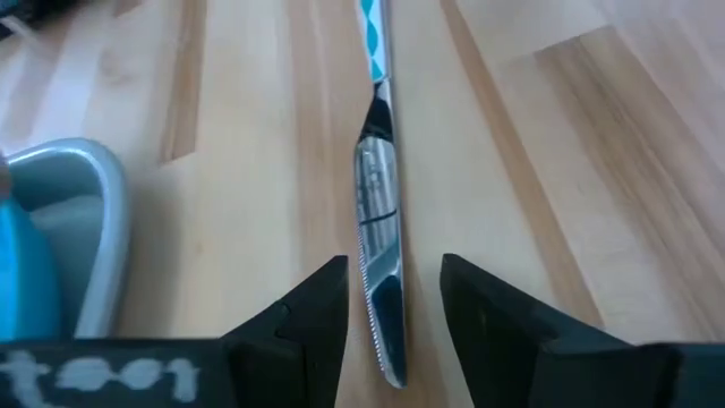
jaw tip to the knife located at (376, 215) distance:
2.3 centimeters.
